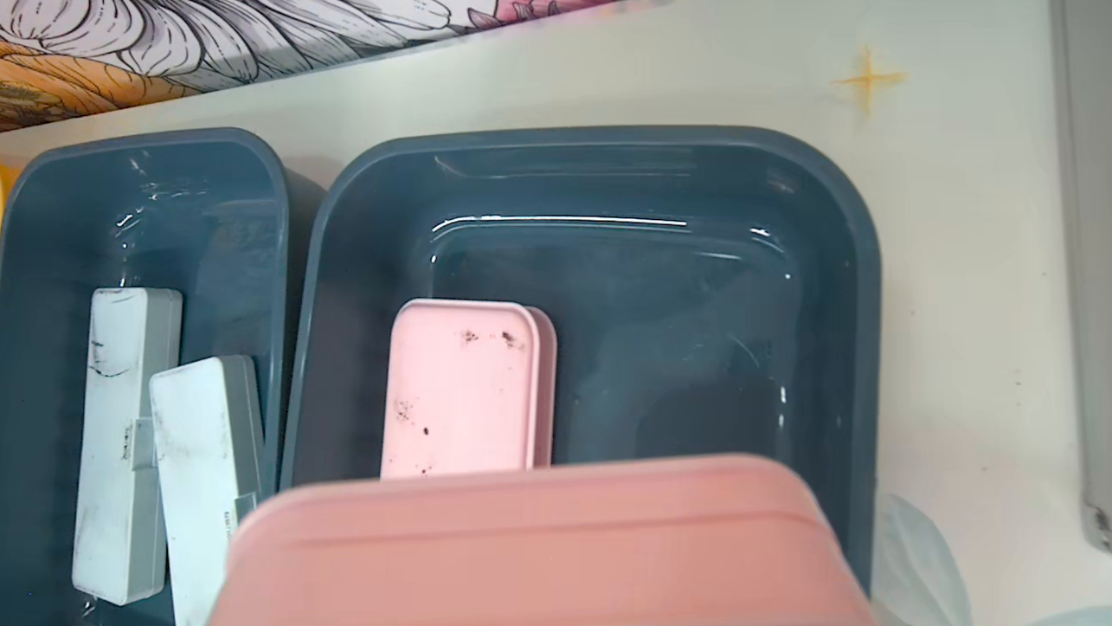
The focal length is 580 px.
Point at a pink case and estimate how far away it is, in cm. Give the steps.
Location: (473, 354)
Edge pixels: (387, 387), (552, 396)
Span in the image = √((552 - 387)² + (396 - 387)²) = 165 px
Actual span ≈ 9.1 cm
Depth = focal length × actual span / span in the image = 580 × 9.1 / 165 = 32.0 cm
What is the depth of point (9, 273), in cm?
40.1
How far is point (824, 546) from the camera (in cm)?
6.8
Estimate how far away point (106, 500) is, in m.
0.402
